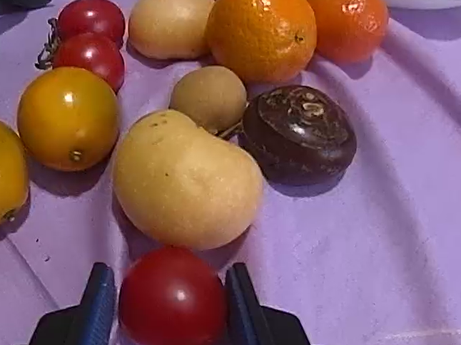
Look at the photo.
### which is nearer, the red cherry tomato at (173, 301) or the dark brown wrinkled fruit at (296, 134)
the red cherry tomato

### How wide is the pale yellow pear at (184, 181), so I know how far to open the claw in mm? A rough figure will do. Say it as you would aloud.
forty-seven millimetres

### Measure the straight-line distance from the red cherry tomato at (173, 301) to the dark brown wrinkled fruit at (296, 134). (in mm) A rough figure will do. Say it as you would aloud.
seventy-eight millimetres

### Which one is deeper in the image, the small tan round fruit at (208, 98) or the pale yellow pear at (184, 181)?
the small tan round fruit

